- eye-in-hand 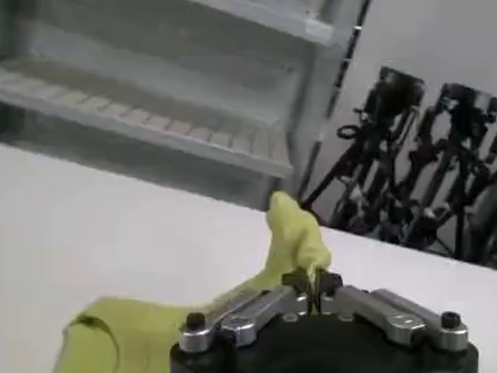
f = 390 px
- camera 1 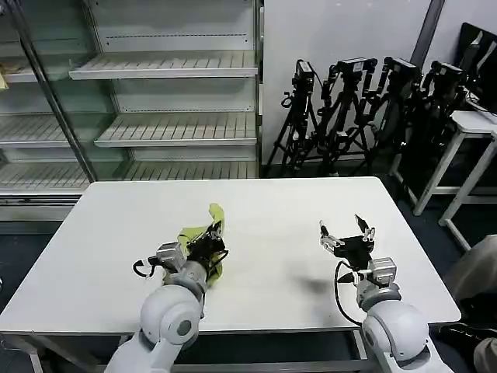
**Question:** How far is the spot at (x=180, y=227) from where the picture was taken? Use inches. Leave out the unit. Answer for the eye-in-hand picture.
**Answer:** 19.8

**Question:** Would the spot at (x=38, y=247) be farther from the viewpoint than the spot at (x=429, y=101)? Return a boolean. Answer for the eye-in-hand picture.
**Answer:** false

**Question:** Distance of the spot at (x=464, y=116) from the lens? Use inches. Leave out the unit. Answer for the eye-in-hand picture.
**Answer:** 45.3

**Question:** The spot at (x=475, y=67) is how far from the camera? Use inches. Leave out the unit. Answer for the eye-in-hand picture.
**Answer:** 58.6

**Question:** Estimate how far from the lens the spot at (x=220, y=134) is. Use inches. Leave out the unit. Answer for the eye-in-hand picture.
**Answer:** 45.6

